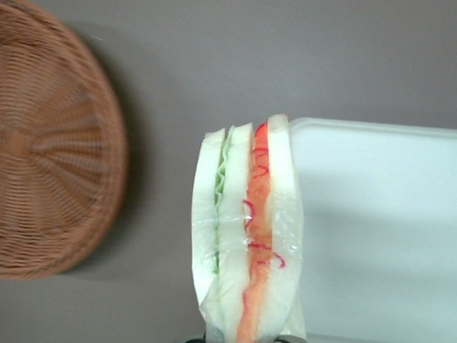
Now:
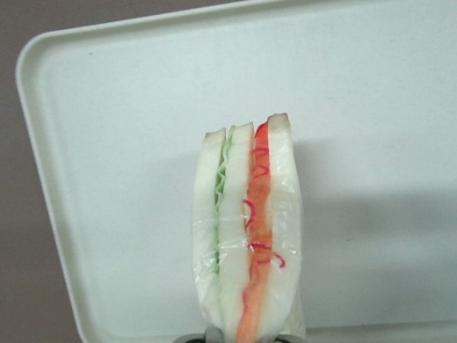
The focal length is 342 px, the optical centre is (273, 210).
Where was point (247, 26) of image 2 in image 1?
[446, 143]
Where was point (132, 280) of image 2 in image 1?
[309, 292]
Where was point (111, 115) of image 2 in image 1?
[332, 178]
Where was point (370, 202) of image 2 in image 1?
out of view
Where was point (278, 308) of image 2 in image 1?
moved
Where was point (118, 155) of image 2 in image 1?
[328, 205]
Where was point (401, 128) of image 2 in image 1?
out of view
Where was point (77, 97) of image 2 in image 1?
[312, 161]
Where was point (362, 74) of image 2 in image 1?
out of view
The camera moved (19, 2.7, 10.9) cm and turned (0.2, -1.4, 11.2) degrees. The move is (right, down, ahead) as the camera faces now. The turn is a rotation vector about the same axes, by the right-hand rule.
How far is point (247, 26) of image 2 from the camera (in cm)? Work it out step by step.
Match in image 1: (446, 143)
Lens distortion: small
Without the rotation = (446, 143) rotated by (-0.2, 1.4, -11.2) degrees = (440, 110)
Disparity in x = 440 - 247 = 193 px
Pixels from centre = 440 - 273 = 167 px
Depth = (focal length · move right - pixels from centre · move ahead) / disparity = (342 · 19 - 167 · 10.9) / 193 = (6498 - 1820.3) / 193 = 4677.7 / 193 = 24.2 cm
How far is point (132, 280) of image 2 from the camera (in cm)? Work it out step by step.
Match in image 1: (309, 292)
Lens distortion: small
Without the rotation = (309, 292) rotated by (-0.2, 1.4, -11.2) degrees = (333, 284)
Disparity in x = 333 - 132 = 201 px
Pixels from centre = 333 - 273 = 60 px
Depth = (focal length · move right - pixels from centre · move ahead) / disparity = (342 · 19 - 60 · 10.9) / 201 = (6498 - 654) / 201 = 5844 / 201 = 29.1 cm
